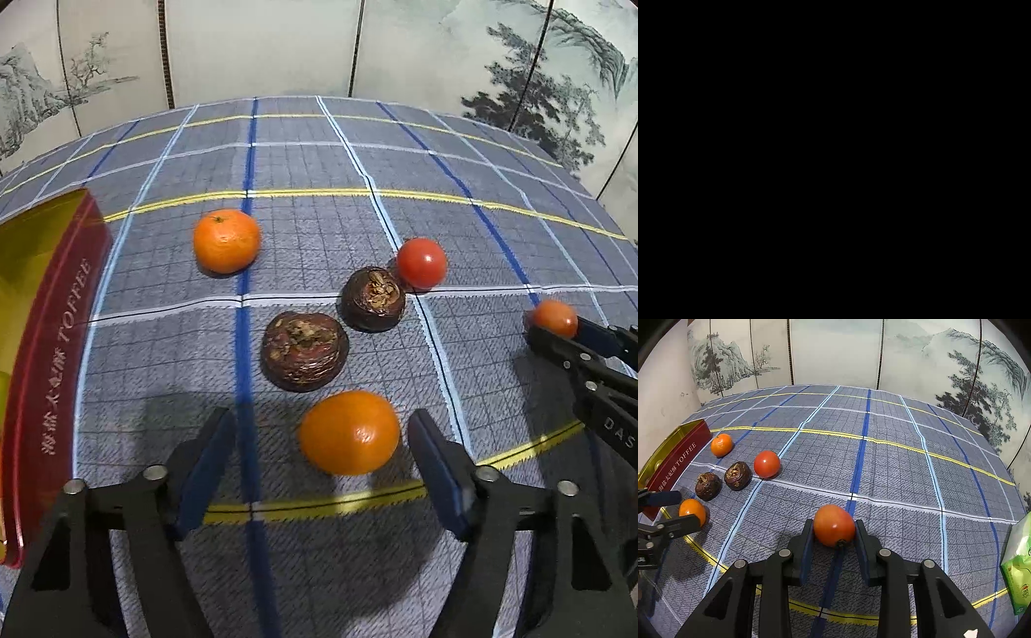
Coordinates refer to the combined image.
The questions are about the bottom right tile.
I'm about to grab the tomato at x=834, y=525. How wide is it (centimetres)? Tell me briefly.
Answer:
The breadth of the tomato at x=834, y=525 is about 2.9 centimeters.
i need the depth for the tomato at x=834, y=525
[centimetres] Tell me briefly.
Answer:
Along the camera's viewing axis, the tomato at x=834, y=525 is 10.0 centimeters out.
